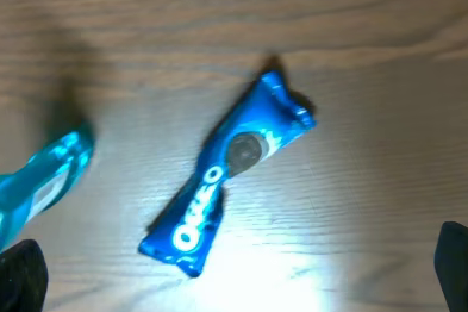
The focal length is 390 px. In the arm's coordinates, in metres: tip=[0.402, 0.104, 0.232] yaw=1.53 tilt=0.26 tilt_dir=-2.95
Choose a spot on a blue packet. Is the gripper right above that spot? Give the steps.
Blue packet: pixel (269, 119)
Going straight down, the gripper lands at: (247, 122)
Error right in the image ≈ 0.017 m
Error up in the image ≈ 0.002 m
Image right, in the arm's axes = (cos(yaw), sin(yaw)) = (cos(1.53), sin(1.53)) = (0.041, 0.999)
Image up, in the arm's axes = (-sin(yaw), cos(yaw)) = (-0.999, 0.041)
Move = error right × image right + error up × image up = 0.017 × (0.041, 0.999) + 0.002 × (-0.999, 0.041) = (-0.001, 0.017) m
Target = tip + move = (0.402, 0.104) + (-0.001, 0.017) = (0.401, 0.121) m
Distance to move = √((-0.001)² + 0.017²) = 0.017 m
Lined up (within 0.02 m)? 0.017 < 0.02, so yes
